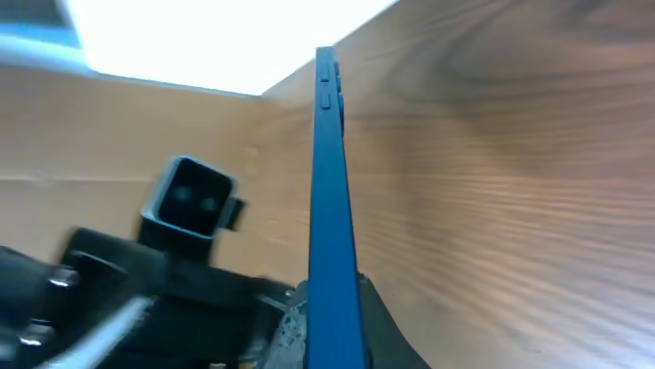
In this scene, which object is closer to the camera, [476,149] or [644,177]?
[644,177]

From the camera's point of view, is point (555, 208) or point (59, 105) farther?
point (59, 105)

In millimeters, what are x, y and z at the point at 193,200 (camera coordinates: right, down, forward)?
(-80, 11, 202)

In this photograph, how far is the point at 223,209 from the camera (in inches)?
8.41

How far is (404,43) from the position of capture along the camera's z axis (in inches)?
15.26

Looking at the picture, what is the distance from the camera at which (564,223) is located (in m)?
0.242

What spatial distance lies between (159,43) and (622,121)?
25.93 inches

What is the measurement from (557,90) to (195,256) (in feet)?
0.922

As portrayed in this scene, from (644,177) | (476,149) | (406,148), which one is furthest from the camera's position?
(406,148)

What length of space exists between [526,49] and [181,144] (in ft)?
2.351

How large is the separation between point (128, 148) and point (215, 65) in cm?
27.3

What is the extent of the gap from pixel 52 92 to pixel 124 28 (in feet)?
0.826

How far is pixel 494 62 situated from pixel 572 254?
0.553ft

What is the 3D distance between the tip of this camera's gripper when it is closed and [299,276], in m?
0.550

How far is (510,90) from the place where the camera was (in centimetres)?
27.7

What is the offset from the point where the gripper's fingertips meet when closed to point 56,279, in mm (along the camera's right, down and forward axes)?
(-112, 5, 43)

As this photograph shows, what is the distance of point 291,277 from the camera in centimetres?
65.7

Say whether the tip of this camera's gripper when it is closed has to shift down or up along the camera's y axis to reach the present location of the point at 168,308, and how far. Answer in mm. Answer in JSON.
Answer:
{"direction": "down", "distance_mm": 30}

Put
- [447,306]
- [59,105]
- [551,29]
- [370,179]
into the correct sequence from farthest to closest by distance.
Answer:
[59,105], [370,179], [447,306], [551,29]

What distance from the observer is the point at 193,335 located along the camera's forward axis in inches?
7.06

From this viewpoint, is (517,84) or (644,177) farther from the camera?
(517,84)

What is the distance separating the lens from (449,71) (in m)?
0.332

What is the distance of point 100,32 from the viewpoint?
56.7 cm

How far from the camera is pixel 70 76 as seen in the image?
67.3 centimetres

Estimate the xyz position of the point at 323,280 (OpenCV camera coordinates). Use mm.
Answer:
(0, 21, 72)

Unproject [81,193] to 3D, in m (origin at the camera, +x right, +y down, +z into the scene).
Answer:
(-0.517, 0.022, 0.700)

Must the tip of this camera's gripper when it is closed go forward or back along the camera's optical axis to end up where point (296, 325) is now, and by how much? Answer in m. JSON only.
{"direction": "back", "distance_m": 0.027}
